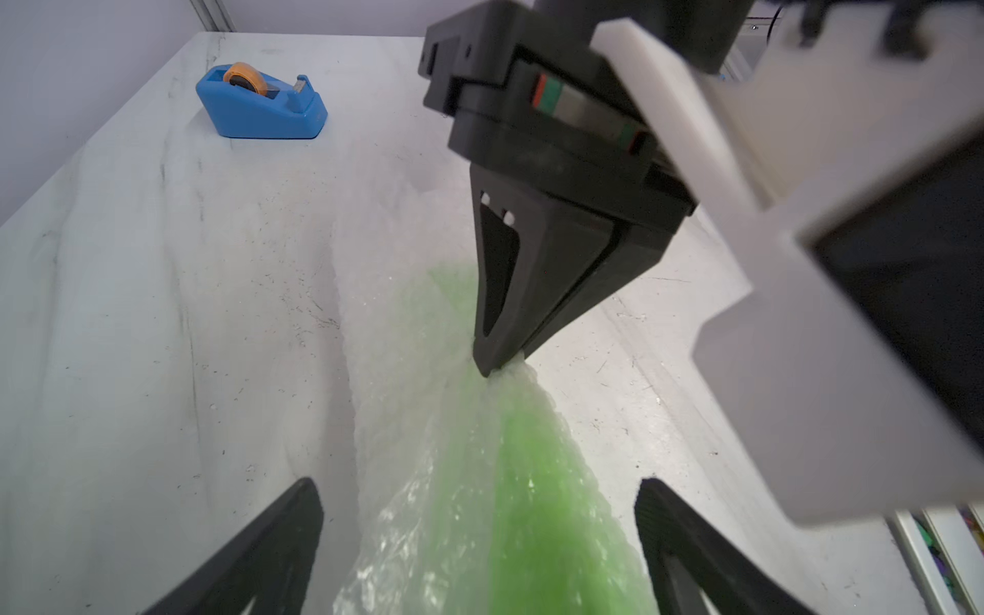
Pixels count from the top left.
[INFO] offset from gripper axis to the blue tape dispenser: left 24.2 centimetres, up 9.6 centimetres
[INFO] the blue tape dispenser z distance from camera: 36.7 centimetres
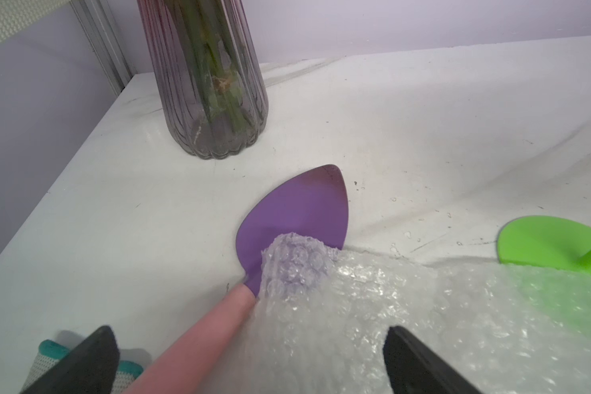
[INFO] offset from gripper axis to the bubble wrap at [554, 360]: right 15.0 centimetres, down 4.4 centimetres
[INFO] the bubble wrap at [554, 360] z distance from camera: 13.4 centimetres
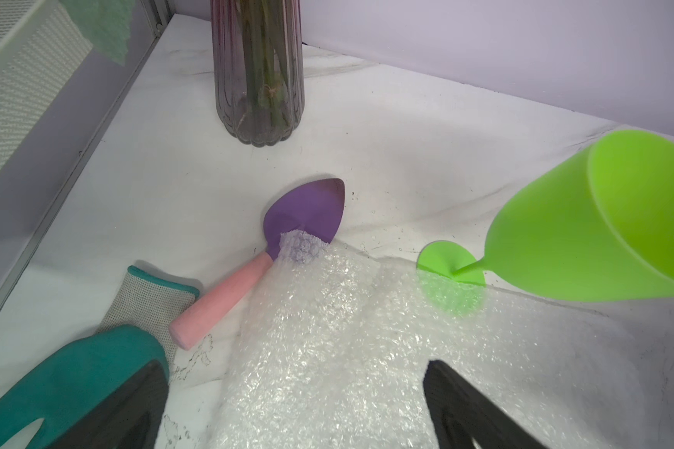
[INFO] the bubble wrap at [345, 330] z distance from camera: 24.9 centimetres
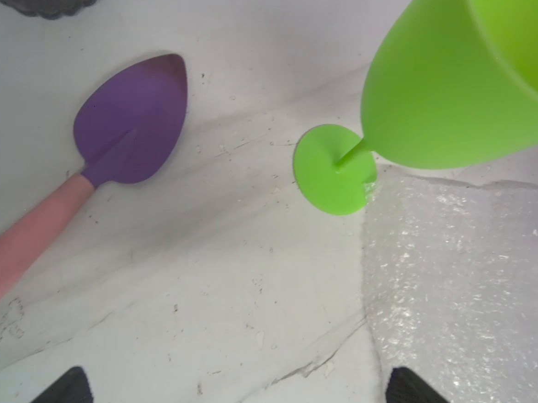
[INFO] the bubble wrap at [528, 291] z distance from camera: 27.5 centimetres
